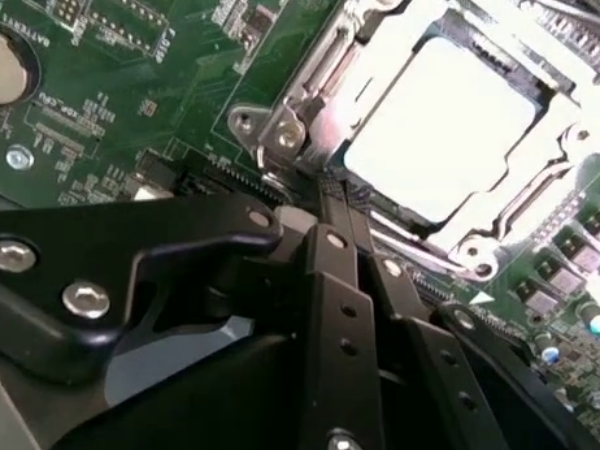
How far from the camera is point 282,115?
14.5 centimetres

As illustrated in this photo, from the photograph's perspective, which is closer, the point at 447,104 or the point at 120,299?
the point at 120,299

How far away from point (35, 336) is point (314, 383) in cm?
3.8

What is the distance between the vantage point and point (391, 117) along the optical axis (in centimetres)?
14.2

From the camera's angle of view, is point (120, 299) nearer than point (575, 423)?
Yes

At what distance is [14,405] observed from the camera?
6.5 cm

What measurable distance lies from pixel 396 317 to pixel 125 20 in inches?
4.10

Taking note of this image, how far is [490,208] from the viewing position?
158mm

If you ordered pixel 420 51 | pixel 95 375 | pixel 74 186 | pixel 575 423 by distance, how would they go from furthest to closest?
1. pixel 74 186
2. pixel 420 51
3. pixel 575 423
4. pixel 95 375

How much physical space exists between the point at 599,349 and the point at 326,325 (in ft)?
0.515

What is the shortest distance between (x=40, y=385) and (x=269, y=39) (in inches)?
4.12

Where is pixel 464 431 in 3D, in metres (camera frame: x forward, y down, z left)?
(0.074, 0.030, -0.024)

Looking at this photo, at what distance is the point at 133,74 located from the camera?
5.67 inches

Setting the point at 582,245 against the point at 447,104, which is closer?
the point at 447,104

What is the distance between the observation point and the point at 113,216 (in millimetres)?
92

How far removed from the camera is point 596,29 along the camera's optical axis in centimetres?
13.7

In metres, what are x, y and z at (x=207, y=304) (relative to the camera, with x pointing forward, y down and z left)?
(0.109, 0.017, 0.020)

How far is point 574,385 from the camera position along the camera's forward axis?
0.202m

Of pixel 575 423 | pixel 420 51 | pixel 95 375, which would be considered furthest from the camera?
pixel 420 51

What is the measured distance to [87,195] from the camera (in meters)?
0.162

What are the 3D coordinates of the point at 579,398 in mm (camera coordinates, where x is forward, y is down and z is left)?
(206, 70, -113)

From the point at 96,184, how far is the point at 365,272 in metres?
0.091

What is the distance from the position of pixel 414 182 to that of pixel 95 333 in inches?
4.19
